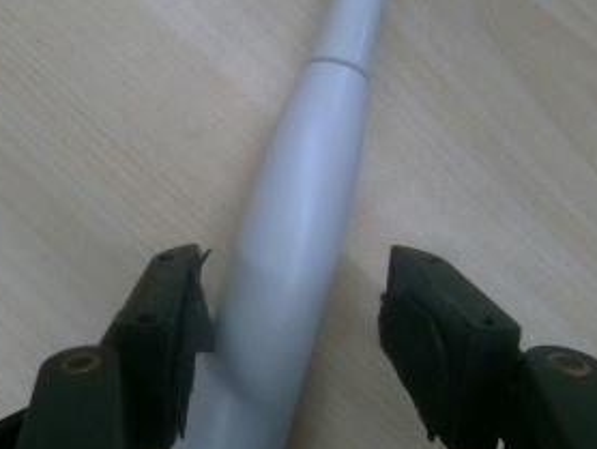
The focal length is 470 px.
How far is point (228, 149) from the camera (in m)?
0.128
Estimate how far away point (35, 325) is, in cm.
12.8
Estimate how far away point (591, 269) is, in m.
0.128
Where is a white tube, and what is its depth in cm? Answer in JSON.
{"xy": [250, 379], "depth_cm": 10.0}
